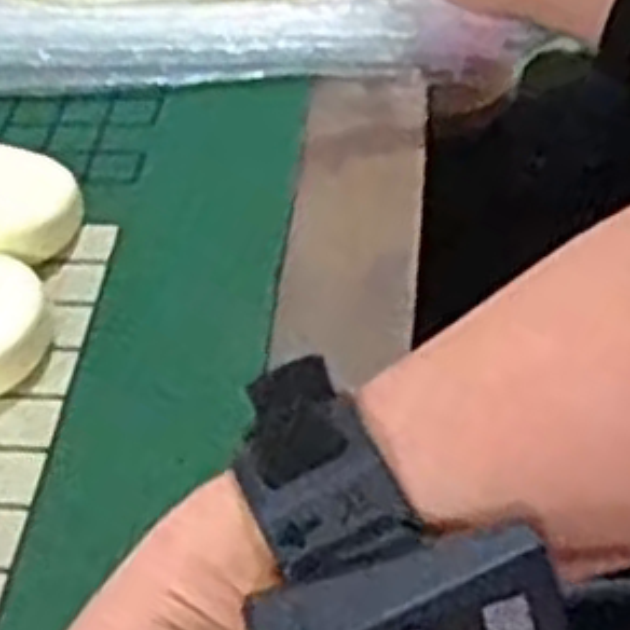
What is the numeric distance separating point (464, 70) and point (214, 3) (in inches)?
6.02

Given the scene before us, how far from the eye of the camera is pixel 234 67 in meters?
0.774

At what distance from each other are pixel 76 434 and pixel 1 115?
268mm

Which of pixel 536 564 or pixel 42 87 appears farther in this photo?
pixel 42 87

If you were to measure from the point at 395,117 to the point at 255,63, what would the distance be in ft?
0.303

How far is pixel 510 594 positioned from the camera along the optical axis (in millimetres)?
310

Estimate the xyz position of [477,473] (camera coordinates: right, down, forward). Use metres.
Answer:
(0.039, 0.038, 0.336)

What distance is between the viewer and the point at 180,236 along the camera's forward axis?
2.232 ft

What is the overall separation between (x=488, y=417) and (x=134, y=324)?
12.53 inches

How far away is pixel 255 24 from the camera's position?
2.560 ft

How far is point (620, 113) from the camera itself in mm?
960

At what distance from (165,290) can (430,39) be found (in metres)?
0.251

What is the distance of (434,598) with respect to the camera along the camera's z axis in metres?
0.305

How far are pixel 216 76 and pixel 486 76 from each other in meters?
0.159

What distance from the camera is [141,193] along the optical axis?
0.697m

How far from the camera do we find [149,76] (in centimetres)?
76.9

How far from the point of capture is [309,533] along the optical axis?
0.339 m

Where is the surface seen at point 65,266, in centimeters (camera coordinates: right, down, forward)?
(-12.0, -2.3, 64.9)

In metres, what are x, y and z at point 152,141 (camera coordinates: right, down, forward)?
(-0.088, -0.094, 0.727)
